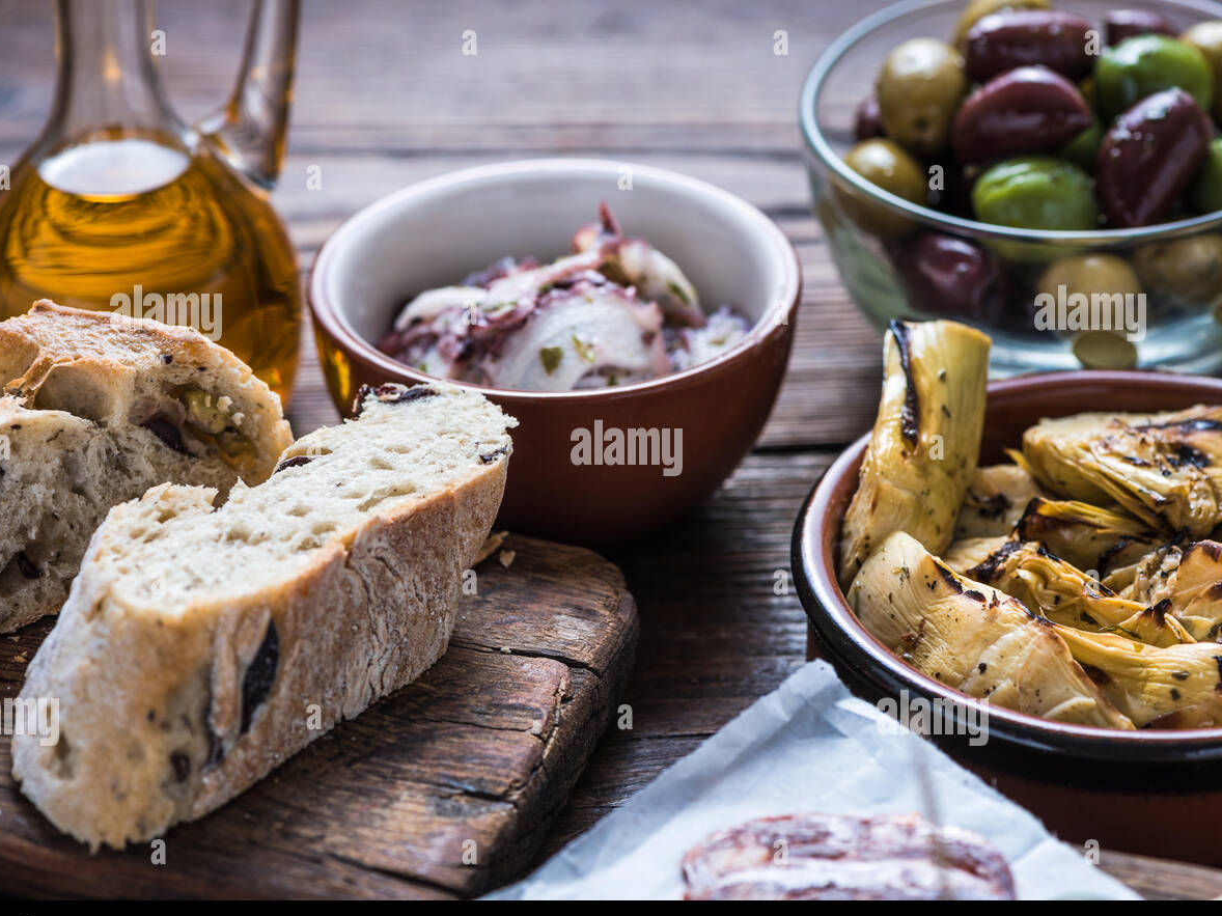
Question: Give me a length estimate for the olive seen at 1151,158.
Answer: 3.6 cm

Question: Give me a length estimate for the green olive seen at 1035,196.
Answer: 2.9 cm

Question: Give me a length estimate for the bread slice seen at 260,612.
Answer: 11.9 cm

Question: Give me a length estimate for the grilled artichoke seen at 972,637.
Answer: 6.2 cm

